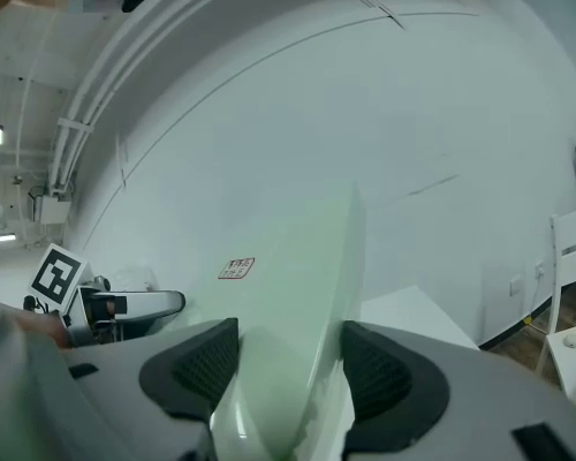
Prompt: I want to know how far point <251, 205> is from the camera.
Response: Around 0.90 metres.

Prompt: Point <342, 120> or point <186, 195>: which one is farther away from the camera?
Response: Point <186, 195>.

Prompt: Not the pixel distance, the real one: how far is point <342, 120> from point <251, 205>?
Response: Around 0.62 metres.

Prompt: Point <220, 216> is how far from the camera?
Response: Around 0.96 metres.

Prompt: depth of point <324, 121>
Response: Around 0.76 metres.

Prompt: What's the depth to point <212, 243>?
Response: Around 1.00 metres.

